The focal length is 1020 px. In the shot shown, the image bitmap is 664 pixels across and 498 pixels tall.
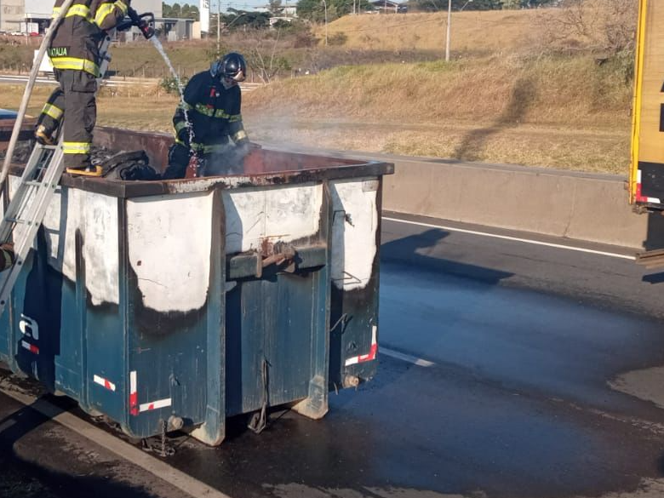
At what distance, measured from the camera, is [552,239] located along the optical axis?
14.8 meters

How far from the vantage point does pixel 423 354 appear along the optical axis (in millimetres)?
8902

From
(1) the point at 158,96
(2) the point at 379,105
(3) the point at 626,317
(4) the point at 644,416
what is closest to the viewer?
(4) the point at 644,416

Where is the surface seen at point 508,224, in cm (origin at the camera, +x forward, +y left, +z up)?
(1597, -267, 39)

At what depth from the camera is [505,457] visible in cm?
672

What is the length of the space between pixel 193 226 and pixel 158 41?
8.84ft

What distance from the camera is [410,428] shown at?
282 inches

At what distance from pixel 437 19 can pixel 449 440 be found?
59024mm

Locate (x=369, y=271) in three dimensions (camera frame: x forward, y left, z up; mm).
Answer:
(7267, -254, -159)

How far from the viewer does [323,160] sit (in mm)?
7901

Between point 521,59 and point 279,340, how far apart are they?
26097 millimetres

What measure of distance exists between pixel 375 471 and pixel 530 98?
23839 millimetres

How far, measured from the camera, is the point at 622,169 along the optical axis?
1788 centimetres

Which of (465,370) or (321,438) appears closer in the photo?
(321,438)

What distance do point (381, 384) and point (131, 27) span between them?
332cm

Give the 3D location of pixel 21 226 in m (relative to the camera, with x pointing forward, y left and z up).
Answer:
(6.43, 1.99, 0.14)

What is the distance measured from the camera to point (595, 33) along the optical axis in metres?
31.9

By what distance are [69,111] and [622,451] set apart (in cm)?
427

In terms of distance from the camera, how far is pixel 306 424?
716 centimetres

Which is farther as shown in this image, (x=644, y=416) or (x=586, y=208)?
(x=586, y=208)

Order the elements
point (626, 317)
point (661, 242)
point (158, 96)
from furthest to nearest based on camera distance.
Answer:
1. point (158, 96)
2. point (661, 242)
3. point (626, 317)

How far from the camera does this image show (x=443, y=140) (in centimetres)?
2328

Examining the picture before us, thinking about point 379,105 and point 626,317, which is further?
point 379,105
